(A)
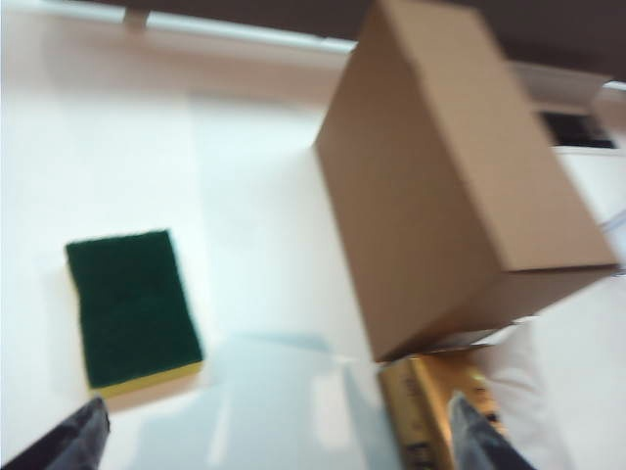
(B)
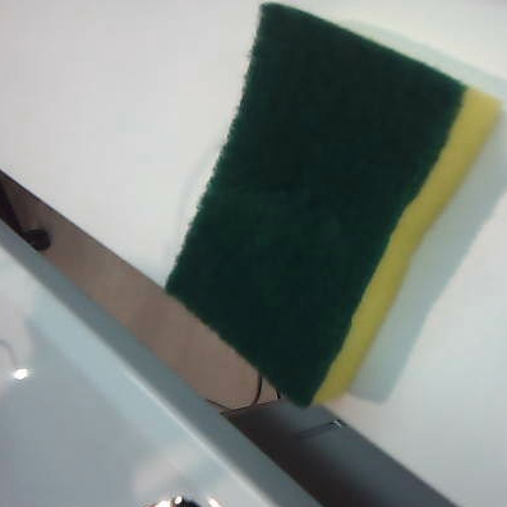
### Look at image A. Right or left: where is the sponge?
left

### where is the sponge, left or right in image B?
right

